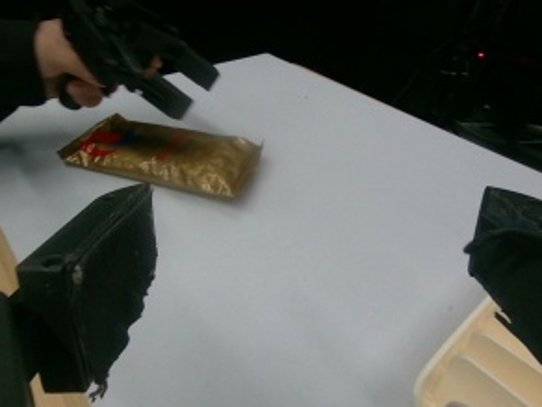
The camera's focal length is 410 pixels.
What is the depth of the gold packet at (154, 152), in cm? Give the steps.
True size ≈ 18.8 cm
Edge pixels: (76, 137), (253, 171)
Apparent size = √((253 - 76)² + (171 - 137)²) = 180 px
Depth = focal length × true size / apparent size = 410 × 18.8 / 180 = 42.8 cm
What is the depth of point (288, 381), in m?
0.246
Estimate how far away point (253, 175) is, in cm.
42.3
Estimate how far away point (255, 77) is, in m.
0.650
